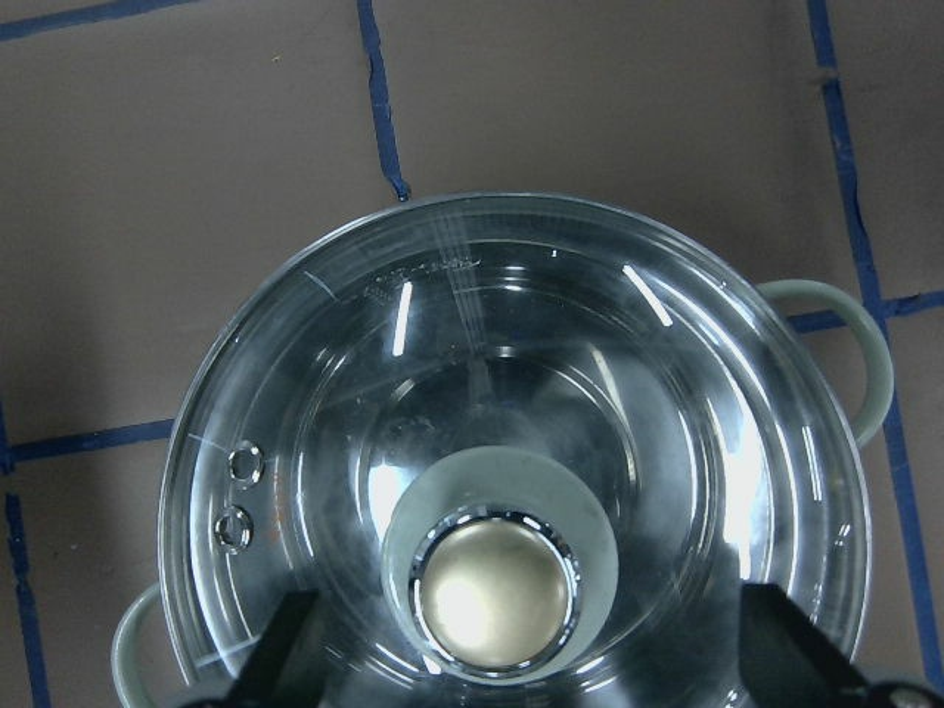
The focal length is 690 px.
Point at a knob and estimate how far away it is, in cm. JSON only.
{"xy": [493, 592], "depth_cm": 17.2}
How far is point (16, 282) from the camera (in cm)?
38.3
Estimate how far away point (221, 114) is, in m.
0.380
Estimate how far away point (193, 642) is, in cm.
24.2
